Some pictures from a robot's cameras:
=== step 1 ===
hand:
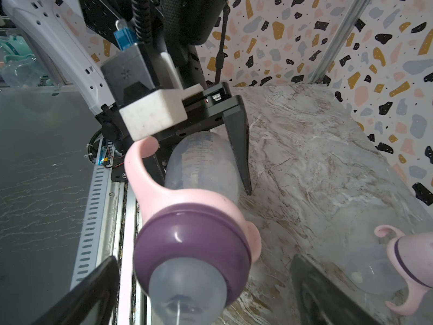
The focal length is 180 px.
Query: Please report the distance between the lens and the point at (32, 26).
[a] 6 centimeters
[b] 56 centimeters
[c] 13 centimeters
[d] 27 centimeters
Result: d
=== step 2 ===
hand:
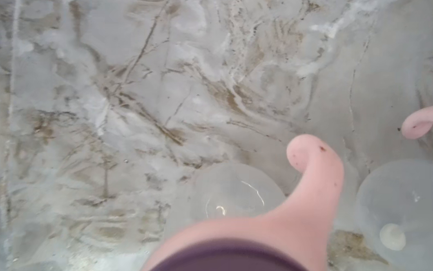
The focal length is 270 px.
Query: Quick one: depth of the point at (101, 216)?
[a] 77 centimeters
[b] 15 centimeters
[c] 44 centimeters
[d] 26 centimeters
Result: d
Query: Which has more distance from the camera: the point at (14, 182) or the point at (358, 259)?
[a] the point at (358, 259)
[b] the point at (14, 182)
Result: b
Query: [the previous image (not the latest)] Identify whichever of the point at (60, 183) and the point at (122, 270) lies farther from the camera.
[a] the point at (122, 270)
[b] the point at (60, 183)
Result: b
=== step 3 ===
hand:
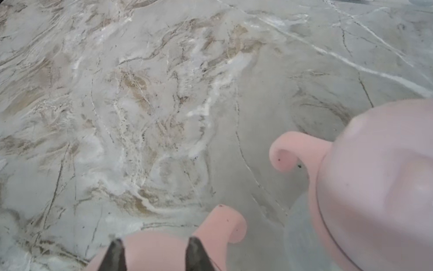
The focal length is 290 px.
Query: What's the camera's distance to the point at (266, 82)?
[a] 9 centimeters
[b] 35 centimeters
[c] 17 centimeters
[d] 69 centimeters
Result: b
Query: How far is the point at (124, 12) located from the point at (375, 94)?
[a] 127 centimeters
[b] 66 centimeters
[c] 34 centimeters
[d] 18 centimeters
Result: c
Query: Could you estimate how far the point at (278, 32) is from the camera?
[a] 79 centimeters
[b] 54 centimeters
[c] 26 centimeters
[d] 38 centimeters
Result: d
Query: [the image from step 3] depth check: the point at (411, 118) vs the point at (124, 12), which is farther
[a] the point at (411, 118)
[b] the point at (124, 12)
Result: b
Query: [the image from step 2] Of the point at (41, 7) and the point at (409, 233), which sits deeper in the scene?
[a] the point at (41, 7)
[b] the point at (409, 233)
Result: a
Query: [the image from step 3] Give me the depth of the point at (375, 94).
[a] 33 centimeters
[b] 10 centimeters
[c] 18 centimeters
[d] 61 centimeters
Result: a
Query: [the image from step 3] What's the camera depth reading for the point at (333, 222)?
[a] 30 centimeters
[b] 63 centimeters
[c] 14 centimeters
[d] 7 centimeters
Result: c
